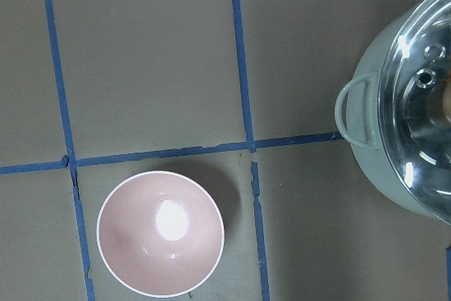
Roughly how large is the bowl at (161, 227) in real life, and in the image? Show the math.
Actual size ≈ 14.9 cm
Edge pixels: (97, 234), (224, 234)
Size in pixels = 224 − 97 = 127 px
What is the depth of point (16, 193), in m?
0.516
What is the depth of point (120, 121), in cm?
49.6
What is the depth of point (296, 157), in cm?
48.4
